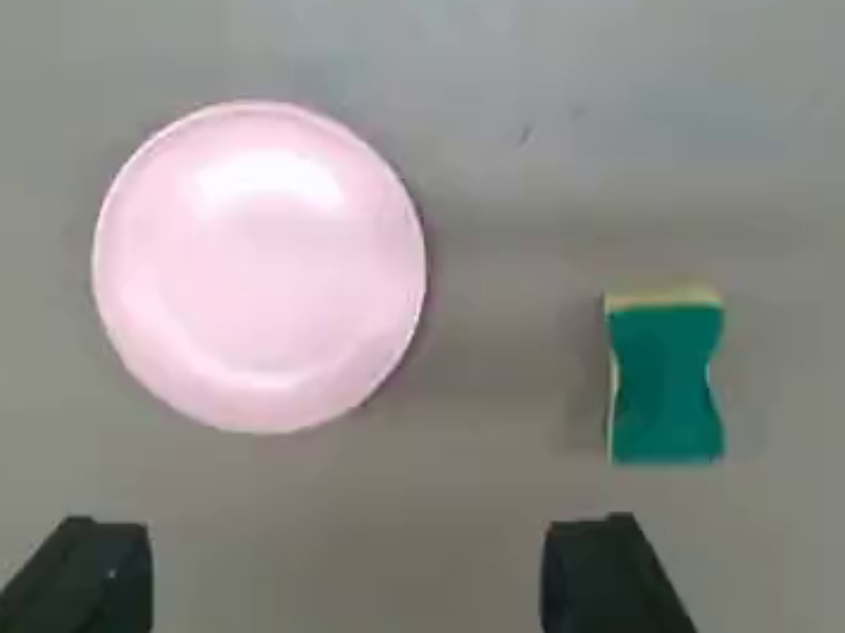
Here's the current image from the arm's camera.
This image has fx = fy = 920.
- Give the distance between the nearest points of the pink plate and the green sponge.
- 10.8 cm
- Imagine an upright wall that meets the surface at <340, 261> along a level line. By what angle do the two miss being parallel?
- 85 degrees
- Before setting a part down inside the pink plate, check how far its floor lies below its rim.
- 1.5 cm
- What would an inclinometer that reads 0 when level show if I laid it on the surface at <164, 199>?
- 20 degrees
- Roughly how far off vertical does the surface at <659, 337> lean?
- 85 degrees
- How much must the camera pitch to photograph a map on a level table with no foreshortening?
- 14 degrees
